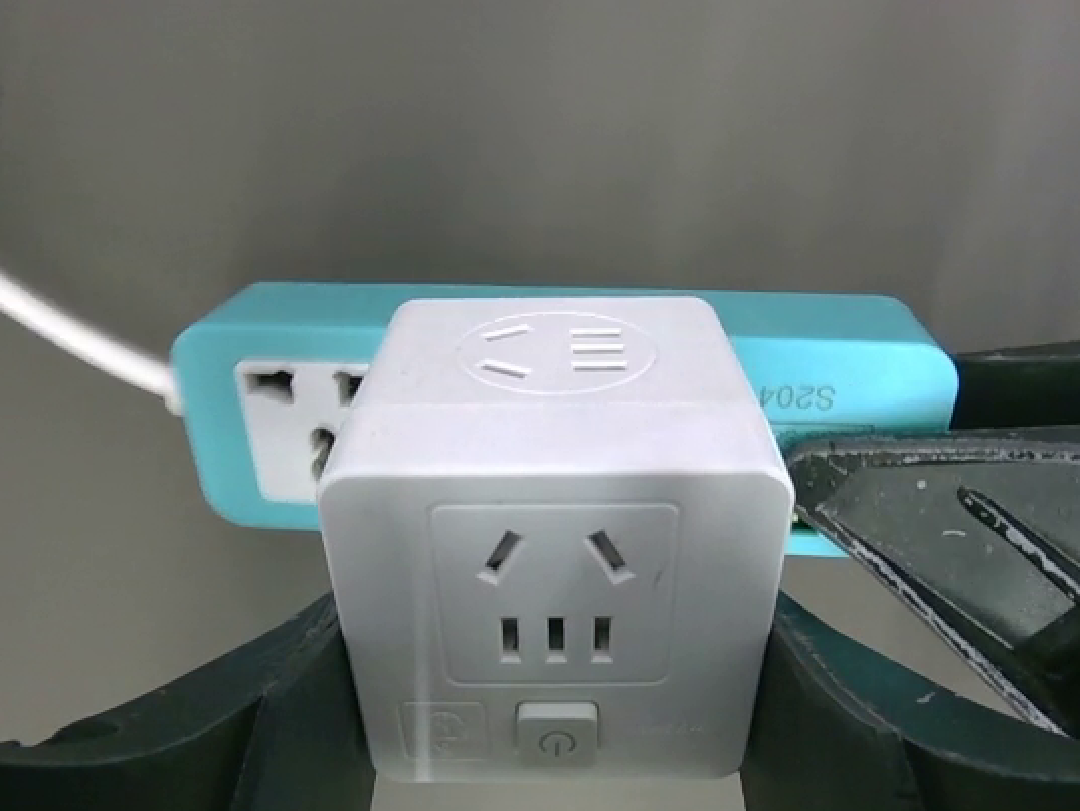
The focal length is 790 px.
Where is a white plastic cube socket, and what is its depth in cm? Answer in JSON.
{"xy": [558, 492], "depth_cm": 9.8}
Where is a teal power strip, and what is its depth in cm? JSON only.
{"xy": [835, 363], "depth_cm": 15.4}
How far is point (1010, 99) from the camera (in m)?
0.26
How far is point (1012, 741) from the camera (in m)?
0.07
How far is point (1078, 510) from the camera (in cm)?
14.6
